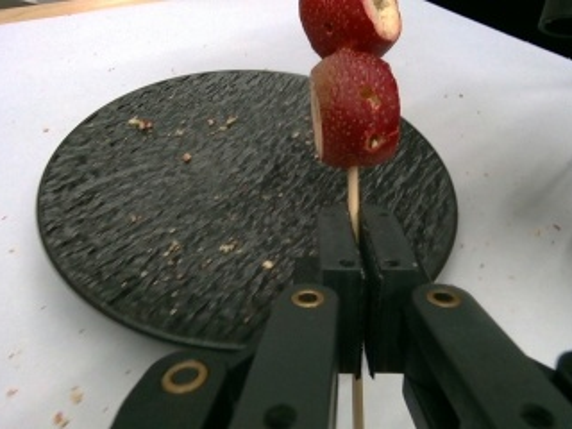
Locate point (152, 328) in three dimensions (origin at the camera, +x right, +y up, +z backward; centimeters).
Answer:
(-4.7, -4.0, -14.0)

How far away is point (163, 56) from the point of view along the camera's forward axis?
33.3cm

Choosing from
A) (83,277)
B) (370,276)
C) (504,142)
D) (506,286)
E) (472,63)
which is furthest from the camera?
(472,63)

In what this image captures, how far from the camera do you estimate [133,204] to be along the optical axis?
19.4 centimetres

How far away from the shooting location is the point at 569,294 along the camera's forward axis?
0.615 ft

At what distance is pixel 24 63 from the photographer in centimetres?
30.7

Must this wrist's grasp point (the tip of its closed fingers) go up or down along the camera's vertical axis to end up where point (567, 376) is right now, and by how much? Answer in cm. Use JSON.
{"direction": "down", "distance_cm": 1.7}

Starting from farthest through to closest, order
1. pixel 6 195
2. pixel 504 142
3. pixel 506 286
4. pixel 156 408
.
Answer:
pixel 504 142 → pixel 6 195 → pixel 506 286 → pixel 156 408

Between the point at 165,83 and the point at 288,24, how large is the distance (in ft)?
0.663

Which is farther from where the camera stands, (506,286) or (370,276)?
(506,286)

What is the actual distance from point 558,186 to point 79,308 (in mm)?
288

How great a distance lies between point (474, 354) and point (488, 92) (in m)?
0.347

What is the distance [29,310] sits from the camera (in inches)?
6.57

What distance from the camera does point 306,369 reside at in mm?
55

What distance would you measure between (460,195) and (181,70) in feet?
0.768

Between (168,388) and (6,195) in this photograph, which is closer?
(168,388)

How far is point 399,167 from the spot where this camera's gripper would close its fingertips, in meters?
0.128

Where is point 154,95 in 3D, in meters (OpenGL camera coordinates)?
(-0.083, 0.075, -0.250)

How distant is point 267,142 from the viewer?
0.243 meters

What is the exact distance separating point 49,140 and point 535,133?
13.64 inches

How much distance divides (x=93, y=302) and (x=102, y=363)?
2.7 centimetres

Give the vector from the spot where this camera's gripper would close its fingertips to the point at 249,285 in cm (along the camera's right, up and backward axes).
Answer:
(-3.3, -2.4, -5.5)

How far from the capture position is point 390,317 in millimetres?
75

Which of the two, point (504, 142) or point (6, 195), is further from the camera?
point (504, 142)

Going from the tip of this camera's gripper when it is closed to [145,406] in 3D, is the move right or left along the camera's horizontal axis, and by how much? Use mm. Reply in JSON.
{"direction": "left", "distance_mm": 37}

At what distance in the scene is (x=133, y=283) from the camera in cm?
15.7

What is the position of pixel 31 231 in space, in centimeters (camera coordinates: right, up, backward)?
(-12.3, -0.8, -19.5)
